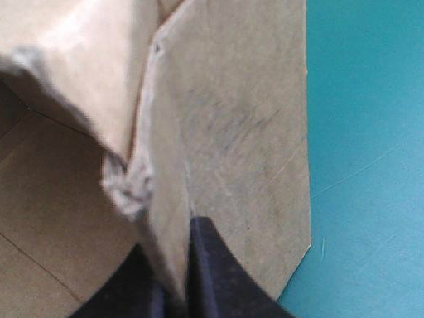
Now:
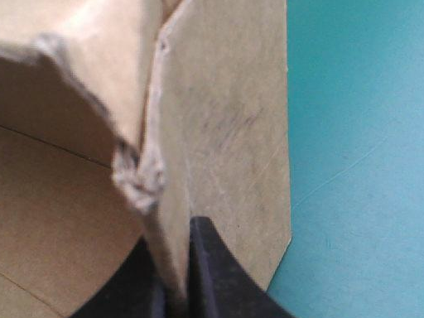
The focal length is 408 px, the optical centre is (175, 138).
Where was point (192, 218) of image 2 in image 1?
moved
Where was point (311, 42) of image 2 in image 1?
[326, 51]
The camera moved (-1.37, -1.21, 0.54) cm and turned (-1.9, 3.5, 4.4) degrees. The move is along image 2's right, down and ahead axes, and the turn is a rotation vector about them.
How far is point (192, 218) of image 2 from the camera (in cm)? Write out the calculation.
Match in image 1: it moved, so can't triangulate
Estimated depth ≈ 11.6 cm
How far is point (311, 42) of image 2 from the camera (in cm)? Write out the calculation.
Match in image 1: (326, 51)
Lens distortion: small
Without the rotation = (326, 51) rotated by (1.9, -3.5, -4.4) degrees = (292, 28)
Parallax in x = 292 − 311 = -19 px
Pixels from centre = 292 − 175 = 117 px
Depth = (focal length × move right − pixels from centre × move ahead) / parallax = (408 × (-1.37) − 117 × 0.54) / (-19) = (-558.96 − 63.18) / (-19) = -622.14 / (-19) = 32.7 cm
